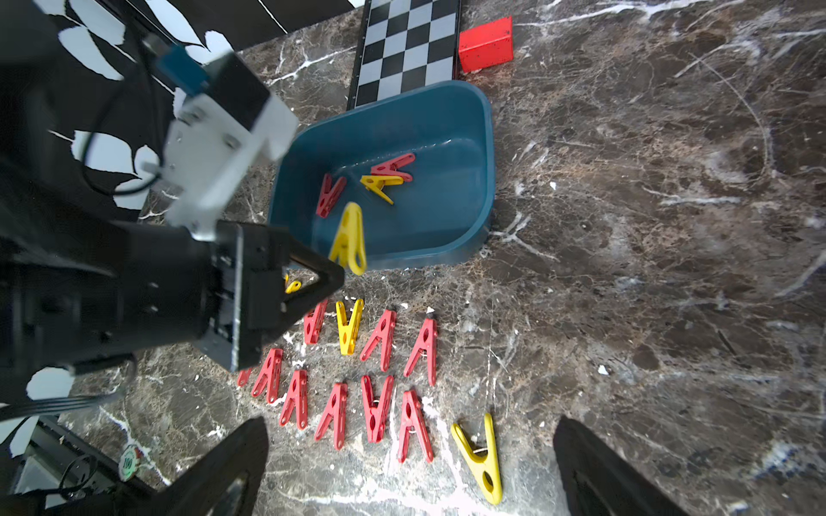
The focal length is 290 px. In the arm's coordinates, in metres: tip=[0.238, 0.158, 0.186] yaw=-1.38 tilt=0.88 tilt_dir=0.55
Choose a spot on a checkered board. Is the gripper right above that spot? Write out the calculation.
Checkered board: at (409, 44)
Spot straight below the gripper: (491, 398)
Offset right in the image ≈ -0.061 m
Offset up in the image ≈ 0.386 m
Image right, in the arm's axes = (cos(yaw), sin(yaw)) = (cos(-1.38), sin(-1.38)) = (0.190, -0.982)
Image up, in the arm's axes = (-sin(yaw), cos(yaw)) = (0.982, 0.190)
Move = offset right × image right + offset up × image up = -0.061 × (0.190, -0.982) + 0.386 × (0.982, 0.190) = (0.367, 0.133) m
New position = tip + move = (0.238, 0.158) + (0.367, 0.133) = (0.605, 0.291) m
Distance to move = √(0.367² + 0.133²) = 0.390 m
Lined up (within 0.02 m)? 0.390 ≥ 0.02, so no
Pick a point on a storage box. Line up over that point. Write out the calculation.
Storage box: at (442, 214)
Spot straight below the gripper: (491, 398)
Offset right in the image ≈ -0.035 m
Offset up in the image ≈ 0.170 m
Image right, in the arm's axes = (cos(yaw), sin(yaw)) = (cos(-1.38), sin(-1.38)) = (0.190, -0.982)
Image up, in the arm's axes = (-sin(yaw), cos(yaw)) = (0.982, 0.190)
Move = offset right × image right + offset up × image up = -0.035 × (0.190, -0.982) + 0.170 × (0.982, 0.190) = (0.160, 0.067) m
New position = tip + move = (0.238, 0.158) + (0.160, 0.067) = (0.398, 0.225) m
Distance to move = √(0.160² + 0.067²) = 0.173 m
Lined up already (within 0.02 m)? 0.173 ≥ 0.02, so no
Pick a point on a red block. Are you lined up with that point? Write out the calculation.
Red block: at (486, 44)
Spot straight below the gripper: (491, 398)
Offset right in the image ≈ 0.030 m
Offset up in the image ≈ 0.341 m
Image right, in the arm's axes = (cos(yaw), sin(yaw)) = (cos(-1.38), sin(-1.38)) = (0.190, -0.982)
Image up, in the arm's axes = (-sin(yaw), cos(yaw)) = (0.982, 0.190)
Move = offset right × image right + offset up × image up = 0.030 × (0.190, -0.982) + 0.341 × (0.982, 0.190) = (0.341, 0.035) m
New position = tip + move = (0.238, 0.158) + (0.341, 0.035) = (0.579, 0.193) m
Distance to move = √(0.341² + 0.035²) = 0.343 m
Lined up (within 0.02 m)? 0.343 ≥ 0.02, so no
